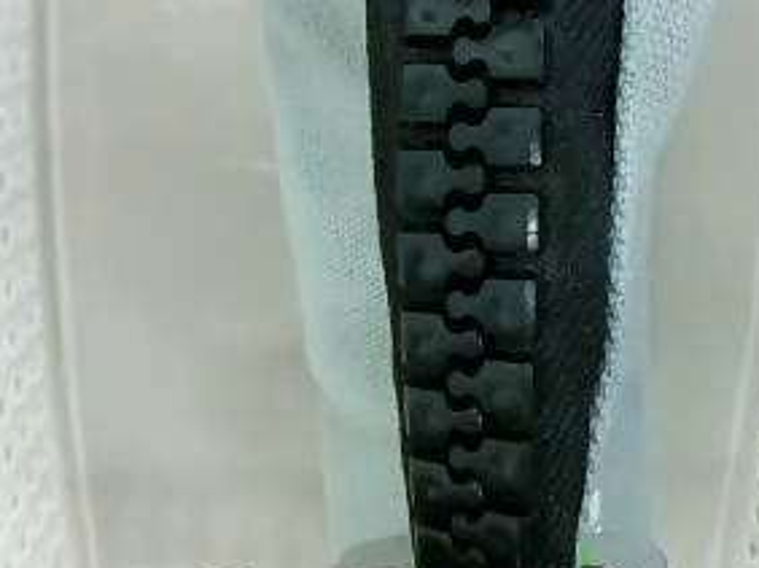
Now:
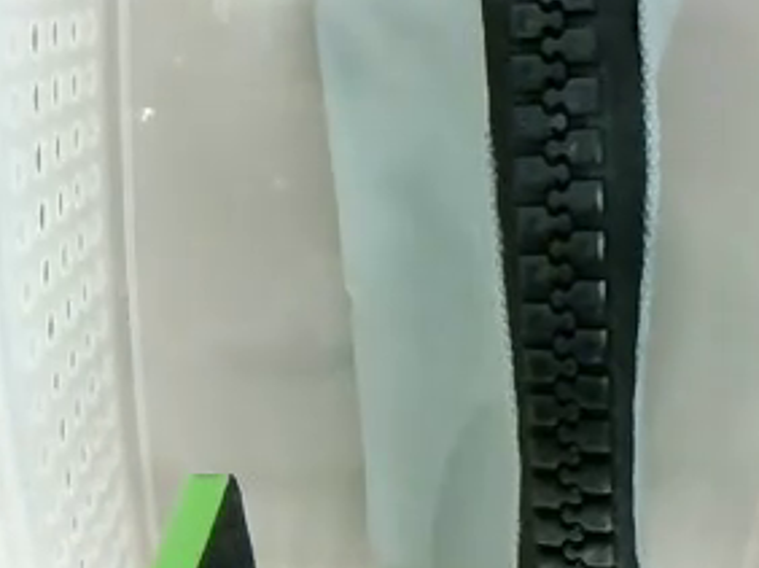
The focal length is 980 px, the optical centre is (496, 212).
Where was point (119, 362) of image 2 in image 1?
[53, 358]
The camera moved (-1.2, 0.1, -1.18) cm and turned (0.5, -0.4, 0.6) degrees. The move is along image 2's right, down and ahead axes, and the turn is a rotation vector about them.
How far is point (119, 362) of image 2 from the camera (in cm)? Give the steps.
Same point in image 1: (53, 358)
Lens distortion: too large to triangulate
Estimated depth ~ 24.1 cm
